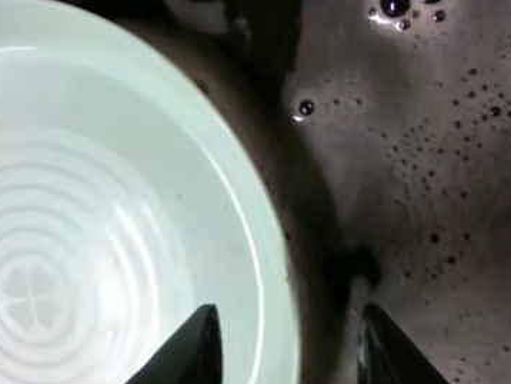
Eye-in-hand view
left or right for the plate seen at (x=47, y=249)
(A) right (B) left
B
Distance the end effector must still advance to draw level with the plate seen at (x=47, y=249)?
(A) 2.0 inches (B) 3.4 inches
A
